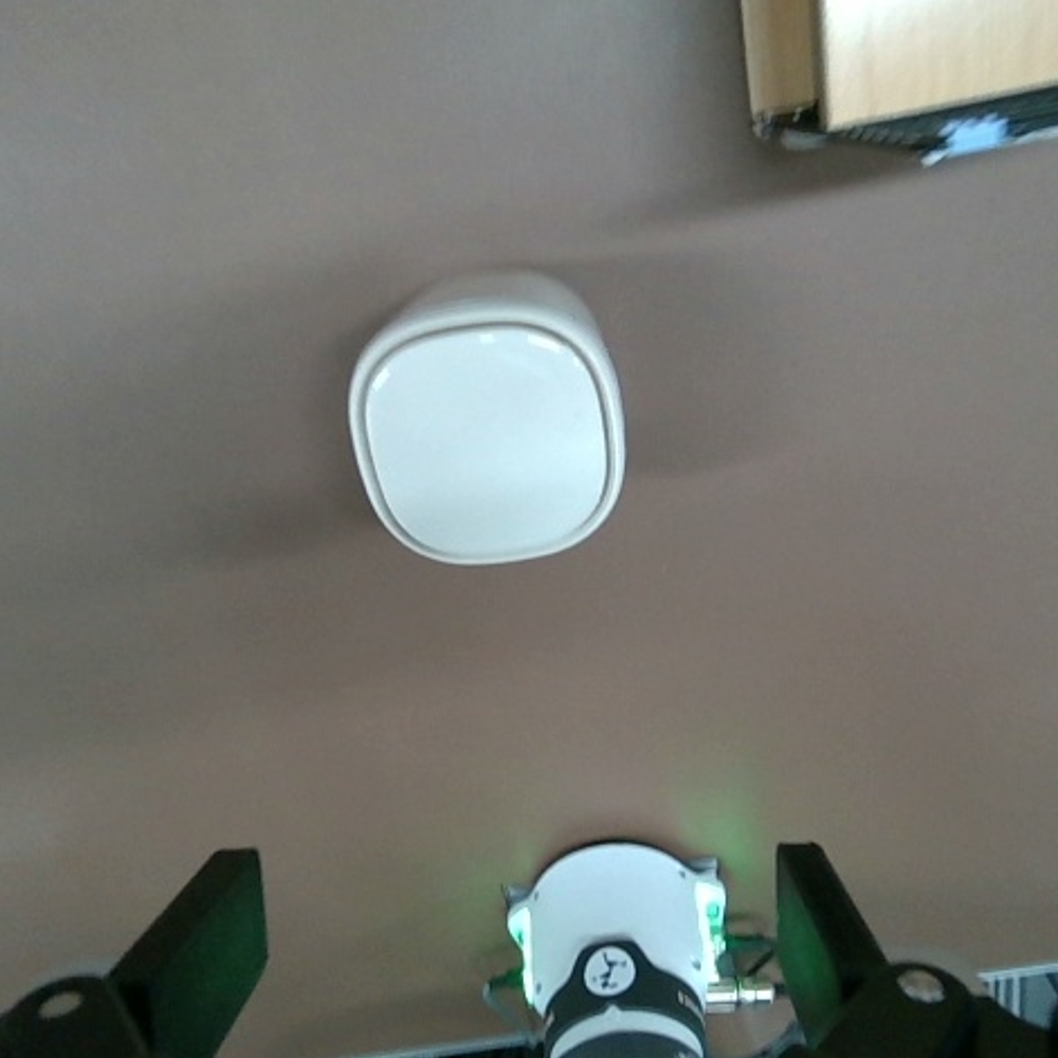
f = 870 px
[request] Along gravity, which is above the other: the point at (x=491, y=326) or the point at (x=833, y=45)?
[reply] The point at (x=833, y=45)
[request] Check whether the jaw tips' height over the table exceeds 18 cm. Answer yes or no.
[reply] Yes
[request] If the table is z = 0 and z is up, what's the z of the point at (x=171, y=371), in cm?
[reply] Around 0.0 cm
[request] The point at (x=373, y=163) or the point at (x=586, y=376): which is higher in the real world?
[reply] The point at (x=586, y=376)
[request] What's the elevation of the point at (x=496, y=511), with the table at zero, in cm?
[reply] Around 14.1 cm
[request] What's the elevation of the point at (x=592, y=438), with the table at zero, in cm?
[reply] Around 14.0 cm
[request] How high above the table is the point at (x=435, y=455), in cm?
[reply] Around 14.0 cm
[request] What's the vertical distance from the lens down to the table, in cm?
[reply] Around 54.2 cm
